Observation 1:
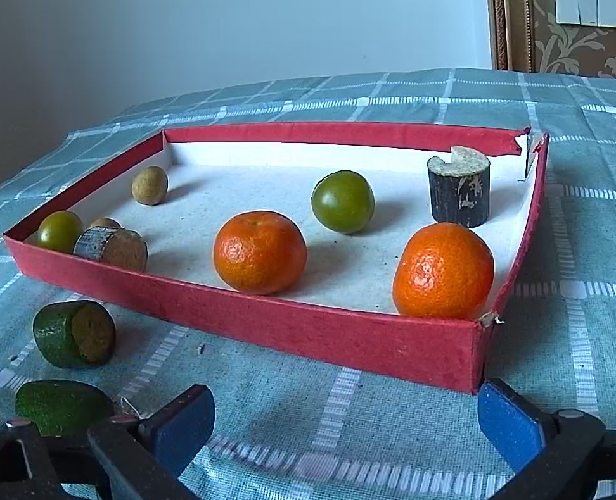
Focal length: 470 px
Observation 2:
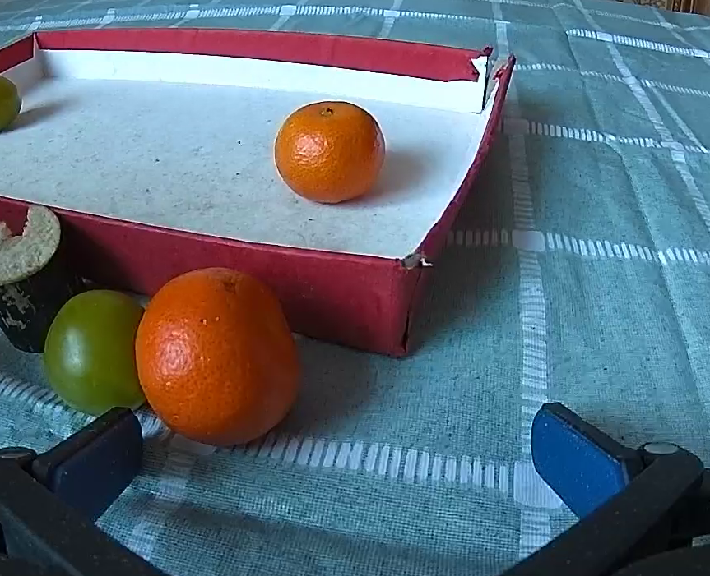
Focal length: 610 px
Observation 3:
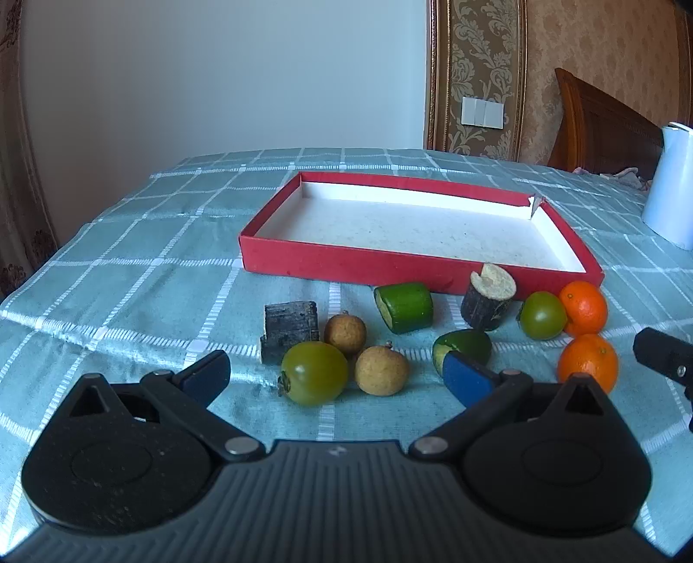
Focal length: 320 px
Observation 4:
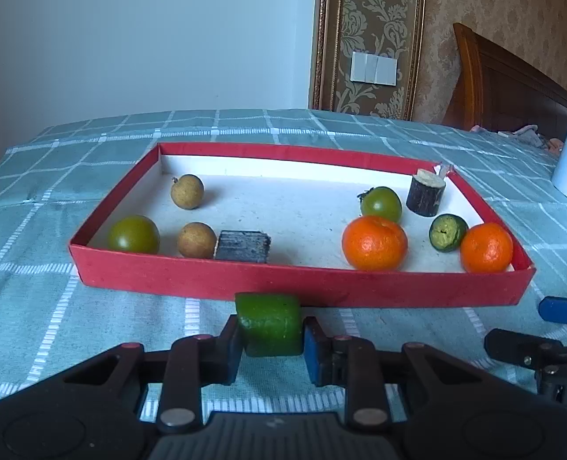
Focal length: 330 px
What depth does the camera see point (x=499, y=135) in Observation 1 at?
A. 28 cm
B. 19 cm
A

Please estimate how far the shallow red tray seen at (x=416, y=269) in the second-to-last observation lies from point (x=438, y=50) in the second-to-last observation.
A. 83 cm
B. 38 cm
A

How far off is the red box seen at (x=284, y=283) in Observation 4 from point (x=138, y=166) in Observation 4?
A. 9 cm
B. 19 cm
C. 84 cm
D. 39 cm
B

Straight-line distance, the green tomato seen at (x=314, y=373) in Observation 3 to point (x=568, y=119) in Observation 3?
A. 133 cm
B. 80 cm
A

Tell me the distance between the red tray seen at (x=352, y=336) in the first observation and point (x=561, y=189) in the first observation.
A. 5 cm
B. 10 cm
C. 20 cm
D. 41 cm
C

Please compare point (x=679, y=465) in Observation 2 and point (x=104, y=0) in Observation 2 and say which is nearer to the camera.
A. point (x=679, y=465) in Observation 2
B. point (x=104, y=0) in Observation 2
A

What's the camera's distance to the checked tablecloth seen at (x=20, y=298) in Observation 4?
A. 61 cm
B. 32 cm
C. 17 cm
C

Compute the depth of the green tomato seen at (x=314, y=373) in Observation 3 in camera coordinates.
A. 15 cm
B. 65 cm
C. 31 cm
A

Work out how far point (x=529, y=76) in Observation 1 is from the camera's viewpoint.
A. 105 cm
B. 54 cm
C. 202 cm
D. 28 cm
B

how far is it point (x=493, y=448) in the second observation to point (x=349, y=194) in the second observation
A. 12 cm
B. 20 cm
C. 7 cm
A

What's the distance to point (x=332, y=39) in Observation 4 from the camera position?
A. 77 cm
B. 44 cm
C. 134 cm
A

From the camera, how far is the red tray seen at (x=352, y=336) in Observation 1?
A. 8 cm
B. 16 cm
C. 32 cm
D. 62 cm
B

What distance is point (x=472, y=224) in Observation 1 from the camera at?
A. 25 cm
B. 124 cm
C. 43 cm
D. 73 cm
A

